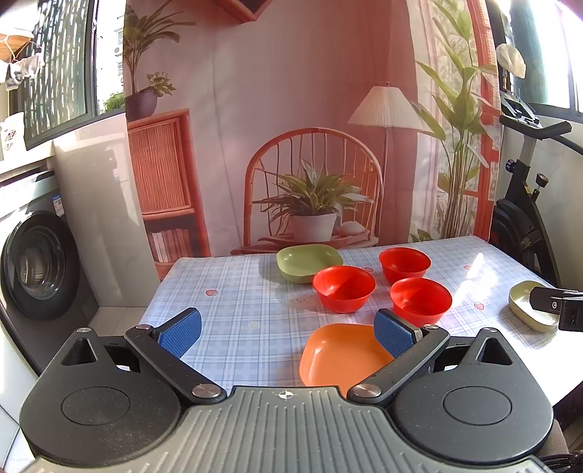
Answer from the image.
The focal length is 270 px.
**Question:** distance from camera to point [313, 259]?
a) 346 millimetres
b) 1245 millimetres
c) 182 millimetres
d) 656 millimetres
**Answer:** d

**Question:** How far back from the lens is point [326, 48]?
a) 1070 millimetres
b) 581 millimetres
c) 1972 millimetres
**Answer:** b

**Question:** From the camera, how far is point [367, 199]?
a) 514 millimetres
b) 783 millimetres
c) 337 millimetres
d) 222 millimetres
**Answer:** b

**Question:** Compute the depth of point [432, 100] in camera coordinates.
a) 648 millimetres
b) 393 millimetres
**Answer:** a

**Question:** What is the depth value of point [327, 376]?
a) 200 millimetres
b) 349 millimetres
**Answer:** b

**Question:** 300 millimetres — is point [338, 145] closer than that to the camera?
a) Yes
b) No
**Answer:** b

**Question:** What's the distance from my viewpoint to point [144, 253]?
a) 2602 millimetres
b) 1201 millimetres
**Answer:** b

